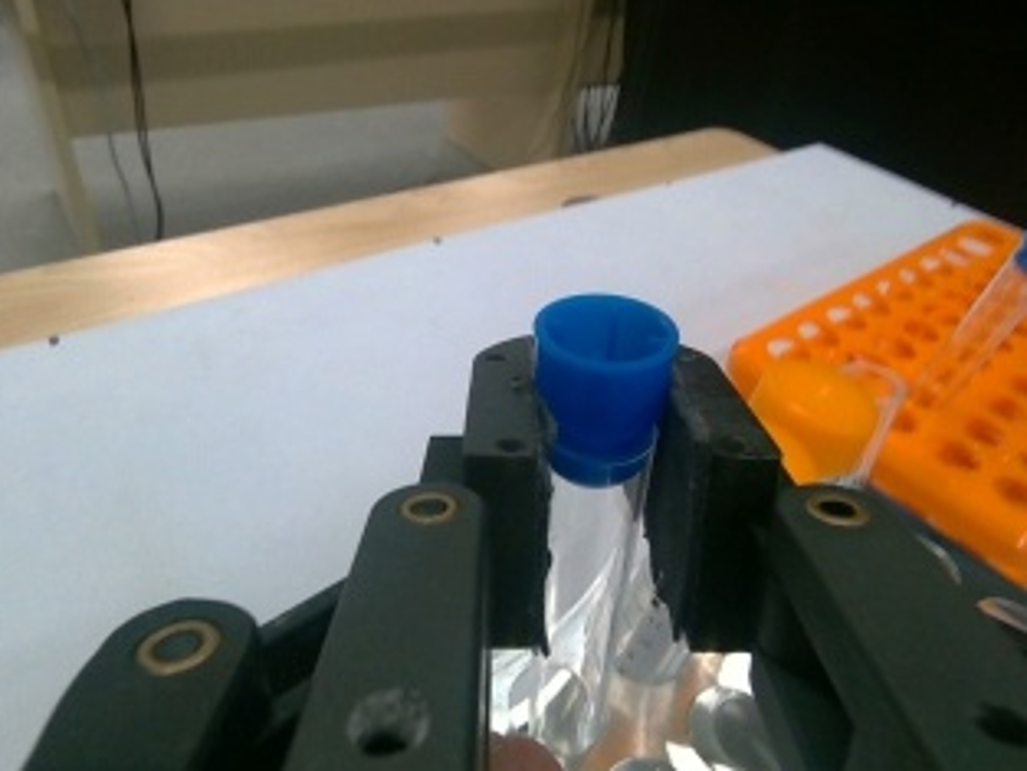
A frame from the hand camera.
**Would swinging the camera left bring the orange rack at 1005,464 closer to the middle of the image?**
No.

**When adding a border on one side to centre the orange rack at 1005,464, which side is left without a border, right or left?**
Left.

